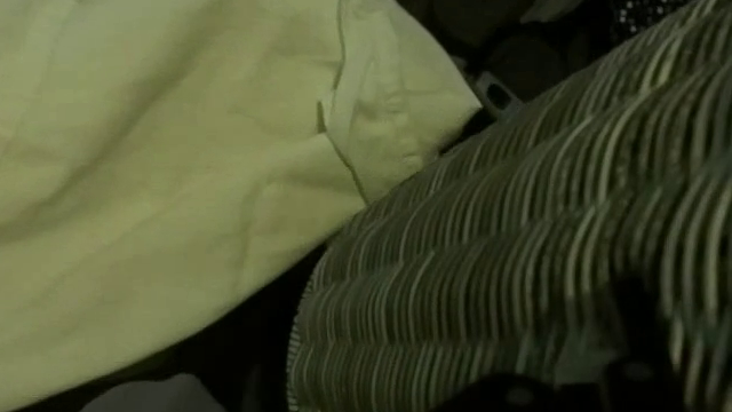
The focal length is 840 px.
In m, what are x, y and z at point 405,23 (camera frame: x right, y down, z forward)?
(0.023, -0.103, 0.481)

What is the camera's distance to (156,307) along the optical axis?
0.432 m

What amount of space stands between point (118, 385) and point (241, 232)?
3.73 inches

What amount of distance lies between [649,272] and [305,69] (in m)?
0.346

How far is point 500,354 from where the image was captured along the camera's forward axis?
0.618ft

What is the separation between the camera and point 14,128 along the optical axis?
413 millimetres

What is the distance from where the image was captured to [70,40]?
16.79 inches

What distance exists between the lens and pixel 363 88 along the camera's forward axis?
455 mm

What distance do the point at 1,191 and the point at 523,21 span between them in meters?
0.336

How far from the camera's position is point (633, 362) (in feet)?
0.406

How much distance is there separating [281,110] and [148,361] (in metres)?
0.146

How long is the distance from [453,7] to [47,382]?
1.051 ft

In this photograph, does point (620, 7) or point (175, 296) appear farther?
point (620, 7)

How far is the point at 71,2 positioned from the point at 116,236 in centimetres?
11.3

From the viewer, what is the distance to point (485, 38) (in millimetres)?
555

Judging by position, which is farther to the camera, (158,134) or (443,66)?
(443,66)

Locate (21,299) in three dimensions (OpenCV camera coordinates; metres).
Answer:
(-0.154, 0.043, 0.413)

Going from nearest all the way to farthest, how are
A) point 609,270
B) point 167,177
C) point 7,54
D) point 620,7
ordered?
point 609,270, point 7,54, point 167,177, point 620,7

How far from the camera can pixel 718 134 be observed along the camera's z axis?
0.140 metres

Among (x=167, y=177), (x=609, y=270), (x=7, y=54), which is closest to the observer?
(x=609, y=270)

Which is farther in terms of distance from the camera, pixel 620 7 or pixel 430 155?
pixel 620 7

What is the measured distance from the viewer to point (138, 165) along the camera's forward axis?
0.444m

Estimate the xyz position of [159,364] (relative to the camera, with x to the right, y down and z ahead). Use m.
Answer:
(-0.099, 0.078, 0.428)
